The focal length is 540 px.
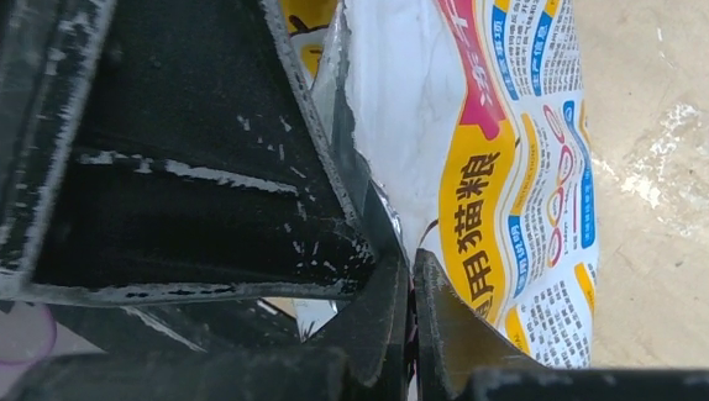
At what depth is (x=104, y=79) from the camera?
0.276 feet

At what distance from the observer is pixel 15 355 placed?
49.5 cm

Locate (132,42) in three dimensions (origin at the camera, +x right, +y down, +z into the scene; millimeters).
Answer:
(-33, -24, 85)

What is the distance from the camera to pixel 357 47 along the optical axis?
0.130 m

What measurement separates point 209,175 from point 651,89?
0.356m

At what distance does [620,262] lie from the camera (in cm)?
37.8

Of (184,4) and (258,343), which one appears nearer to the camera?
(184,4)

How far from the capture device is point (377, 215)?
0.133 meters

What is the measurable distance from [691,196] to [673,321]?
9.5 cm

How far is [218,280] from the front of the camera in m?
0.104

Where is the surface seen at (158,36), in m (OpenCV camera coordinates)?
(-0.030, -0.026, 0.087)

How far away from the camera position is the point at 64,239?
3.36 inches

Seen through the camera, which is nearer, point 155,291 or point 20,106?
point 20,106

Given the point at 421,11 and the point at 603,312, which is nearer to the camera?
the point at 421,11

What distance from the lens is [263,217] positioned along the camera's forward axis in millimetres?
110

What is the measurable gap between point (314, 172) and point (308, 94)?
0.016m

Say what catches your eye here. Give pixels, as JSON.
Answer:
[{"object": "bag", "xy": [500, 79]}]
